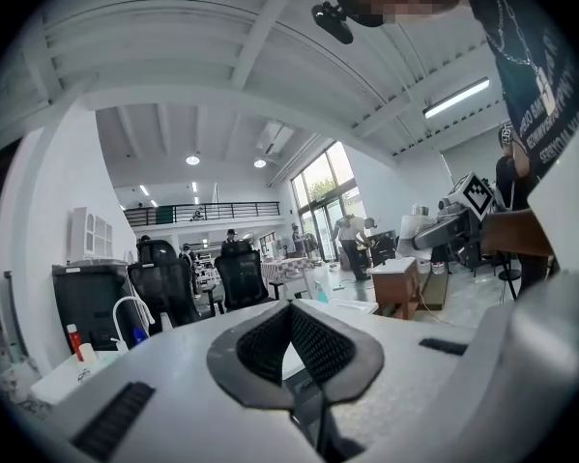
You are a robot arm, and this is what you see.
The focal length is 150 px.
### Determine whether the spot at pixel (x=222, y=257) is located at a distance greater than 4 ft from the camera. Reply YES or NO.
YES

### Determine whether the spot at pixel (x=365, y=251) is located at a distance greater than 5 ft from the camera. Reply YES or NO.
YES

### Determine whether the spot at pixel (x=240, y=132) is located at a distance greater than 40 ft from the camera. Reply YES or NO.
NO

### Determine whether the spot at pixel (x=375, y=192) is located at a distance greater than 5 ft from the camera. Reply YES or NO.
YES

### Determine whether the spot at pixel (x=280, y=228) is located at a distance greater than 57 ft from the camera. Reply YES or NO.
NO

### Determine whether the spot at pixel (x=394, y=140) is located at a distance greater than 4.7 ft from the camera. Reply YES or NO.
YES

